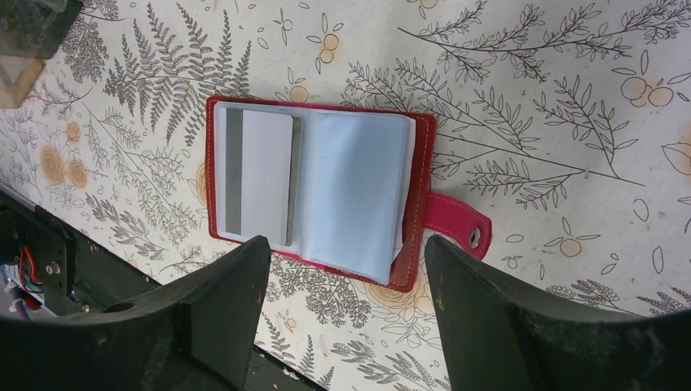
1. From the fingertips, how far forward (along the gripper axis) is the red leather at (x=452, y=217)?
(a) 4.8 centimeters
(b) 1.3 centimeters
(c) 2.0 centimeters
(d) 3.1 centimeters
d
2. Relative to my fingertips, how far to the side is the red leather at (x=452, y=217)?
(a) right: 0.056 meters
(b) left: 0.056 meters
a
